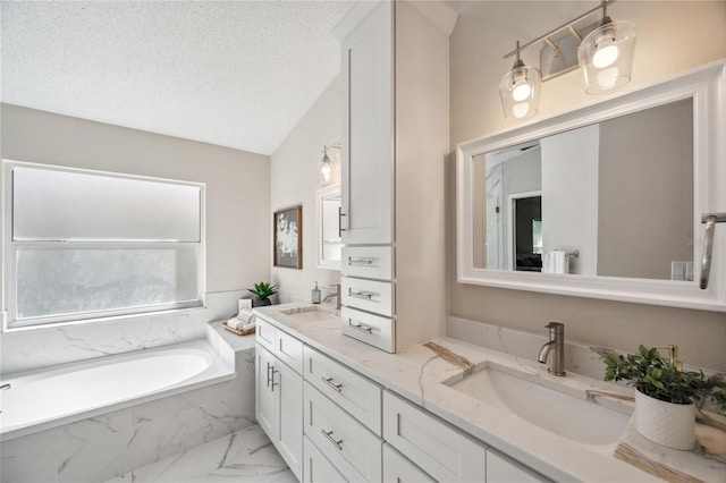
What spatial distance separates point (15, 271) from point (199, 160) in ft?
5.33

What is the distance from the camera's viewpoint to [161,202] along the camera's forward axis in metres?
2.87

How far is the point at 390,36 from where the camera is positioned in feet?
4.12

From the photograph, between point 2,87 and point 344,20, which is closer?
point 344,20

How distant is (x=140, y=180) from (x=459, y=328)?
10.0ft

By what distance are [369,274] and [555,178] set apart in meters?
0.85

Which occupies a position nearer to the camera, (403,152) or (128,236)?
(403,152)

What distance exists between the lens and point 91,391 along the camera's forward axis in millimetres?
2291

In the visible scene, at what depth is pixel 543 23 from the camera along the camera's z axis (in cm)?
116

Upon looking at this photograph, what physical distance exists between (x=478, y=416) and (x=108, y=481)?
2.33m

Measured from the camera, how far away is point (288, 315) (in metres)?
2.13

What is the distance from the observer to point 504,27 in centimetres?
128

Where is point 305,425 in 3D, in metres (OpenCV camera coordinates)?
(-0.30, 0.95, 1.51)

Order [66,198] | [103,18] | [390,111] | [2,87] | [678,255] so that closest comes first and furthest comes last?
1. [678,255]
2. [390,111]
3. [103,18]
4. [2,87]
5. [66,198]

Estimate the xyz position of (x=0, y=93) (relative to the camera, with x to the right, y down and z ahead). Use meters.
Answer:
(-2.53, -1.03, 2.04)

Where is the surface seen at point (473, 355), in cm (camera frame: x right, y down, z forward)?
(46, 48, 122)

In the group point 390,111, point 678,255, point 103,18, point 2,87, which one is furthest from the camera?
point 2,87

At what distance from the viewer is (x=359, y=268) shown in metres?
1.45

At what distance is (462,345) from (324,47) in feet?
6.84

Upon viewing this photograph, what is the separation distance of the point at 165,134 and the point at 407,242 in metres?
2.73

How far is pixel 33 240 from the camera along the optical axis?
7.59 feet

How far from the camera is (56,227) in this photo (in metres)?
2.42

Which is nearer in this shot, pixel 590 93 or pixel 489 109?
pixel 590 93
